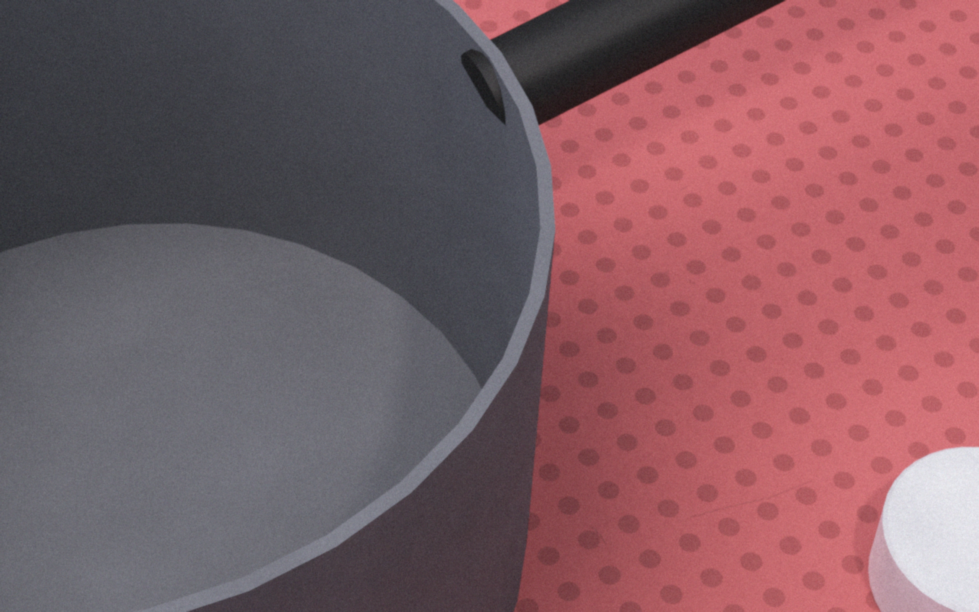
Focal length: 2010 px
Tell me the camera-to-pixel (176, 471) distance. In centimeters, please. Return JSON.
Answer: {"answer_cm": 49.7}
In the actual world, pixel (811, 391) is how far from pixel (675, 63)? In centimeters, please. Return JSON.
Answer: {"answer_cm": 12.4}
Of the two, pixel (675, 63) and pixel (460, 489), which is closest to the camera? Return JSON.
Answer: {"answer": "pixel (460, 489)"}
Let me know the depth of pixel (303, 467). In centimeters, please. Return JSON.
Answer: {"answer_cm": 49.8}
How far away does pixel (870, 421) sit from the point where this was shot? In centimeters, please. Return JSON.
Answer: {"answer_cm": 51.3}
